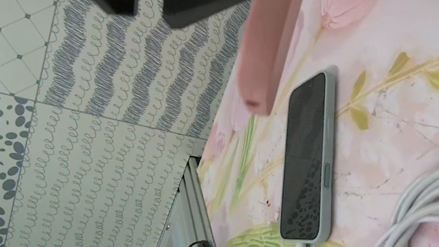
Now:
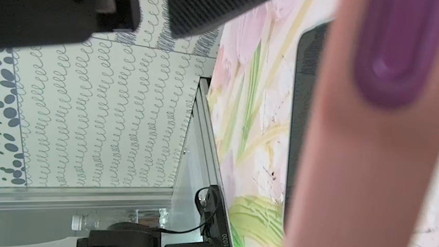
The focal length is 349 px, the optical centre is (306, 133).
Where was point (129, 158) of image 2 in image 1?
[110, 237]
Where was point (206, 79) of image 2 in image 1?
[195, 157]
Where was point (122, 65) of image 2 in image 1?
[123, 143]
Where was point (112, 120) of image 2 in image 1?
[103, 195]
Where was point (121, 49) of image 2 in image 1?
[125, 128]
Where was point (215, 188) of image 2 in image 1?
[205, 242]
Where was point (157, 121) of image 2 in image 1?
[145, 198]
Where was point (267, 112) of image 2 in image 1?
[261, 158]
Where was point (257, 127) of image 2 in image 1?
[252, 172]
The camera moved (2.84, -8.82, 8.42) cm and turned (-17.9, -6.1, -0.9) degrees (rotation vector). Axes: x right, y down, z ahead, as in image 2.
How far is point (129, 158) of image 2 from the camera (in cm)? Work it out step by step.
Same point in image 1: (110, 237)
Lens distortion: small, but non-square pixels can throw off triangulation
Depth ~ 68.3 cm
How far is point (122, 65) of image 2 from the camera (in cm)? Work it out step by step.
Same point in image 1: (123, 143)
Lens distortion: small, but non-square pixels can throw off triangulation
Depth ~ 55.0 cm
